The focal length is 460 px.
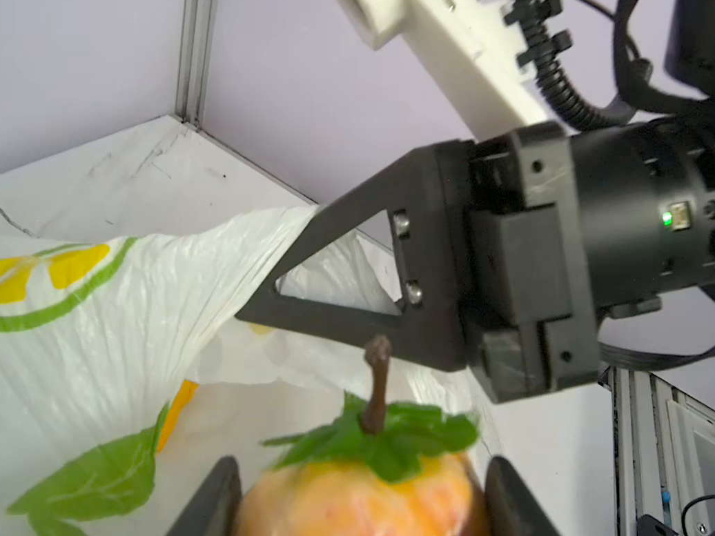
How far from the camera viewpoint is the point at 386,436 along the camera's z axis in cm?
8.5

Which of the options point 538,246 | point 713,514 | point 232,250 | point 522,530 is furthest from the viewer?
point 713,514

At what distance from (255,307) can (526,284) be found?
90 mm

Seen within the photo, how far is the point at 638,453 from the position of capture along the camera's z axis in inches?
21.05

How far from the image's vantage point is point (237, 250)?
0.517 ft

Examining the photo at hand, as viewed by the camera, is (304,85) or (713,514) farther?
(304,85)

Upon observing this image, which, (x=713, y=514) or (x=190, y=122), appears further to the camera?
(x=190, y=122)

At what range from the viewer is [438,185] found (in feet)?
0.457

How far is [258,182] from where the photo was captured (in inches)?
25.32

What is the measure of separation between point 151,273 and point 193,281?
15 mm

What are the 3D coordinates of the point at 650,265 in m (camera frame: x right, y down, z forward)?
(0.089, -0.001, 0.140)

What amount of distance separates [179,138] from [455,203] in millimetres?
606

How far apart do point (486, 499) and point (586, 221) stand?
0.086 m

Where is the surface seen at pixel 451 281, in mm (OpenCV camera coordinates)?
(29, 3, 144)

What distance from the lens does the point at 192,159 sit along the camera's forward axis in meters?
0.631

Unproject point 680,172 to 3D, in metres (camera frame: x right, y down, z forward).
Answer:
(0.097, -0.027, 0.136)

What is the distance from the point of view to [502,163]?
0.121 meters

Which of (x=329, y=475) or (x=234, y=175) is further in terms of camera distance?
(x=234, y=175)

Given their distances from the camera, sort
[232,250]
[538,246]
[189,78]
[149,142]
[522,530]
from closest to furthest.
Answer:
[522,530], [538,246], [232,250], [149,142], [189,78]

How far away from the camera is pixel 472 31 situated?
0.135 m

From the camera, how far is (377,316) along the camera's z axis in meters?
0.158

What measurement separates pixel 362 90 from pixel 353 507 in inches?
23.15

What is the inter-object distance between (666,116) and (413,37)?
3.49 inches
